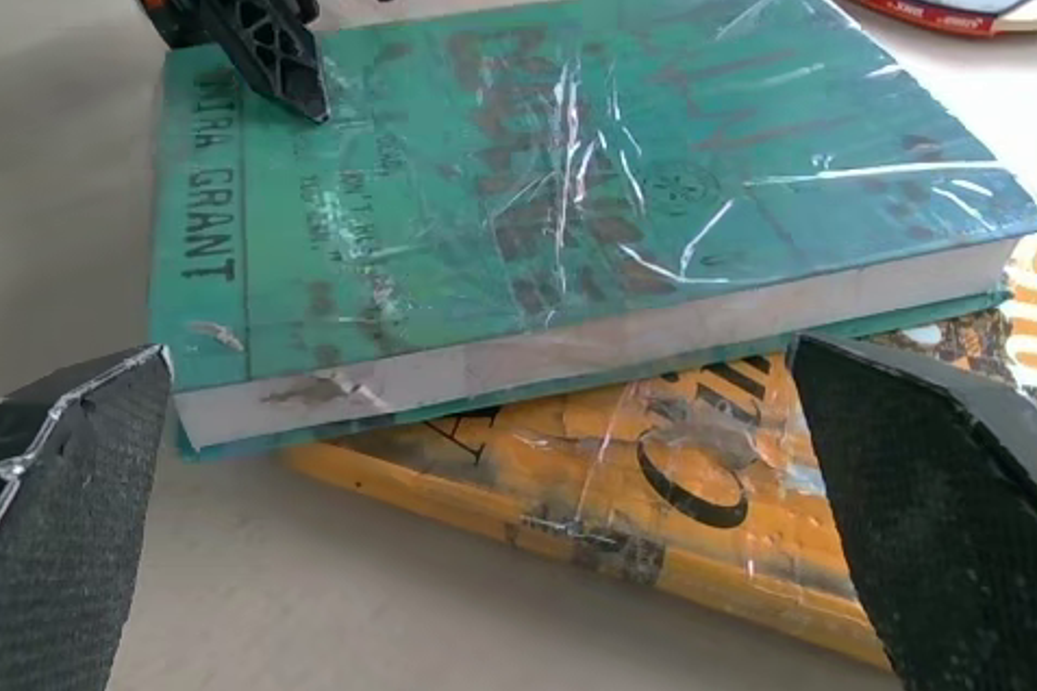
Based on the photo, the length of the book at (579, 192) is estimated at 0.238 m.
